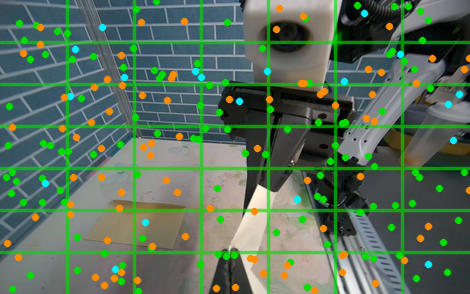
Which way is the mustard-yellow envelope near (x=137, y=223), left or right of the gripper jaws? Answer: left
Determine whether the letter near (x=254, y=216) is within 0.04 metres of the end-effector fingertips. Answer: Yes.
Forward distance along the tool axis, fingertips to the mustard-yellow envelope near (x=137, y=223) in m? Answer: 0.256
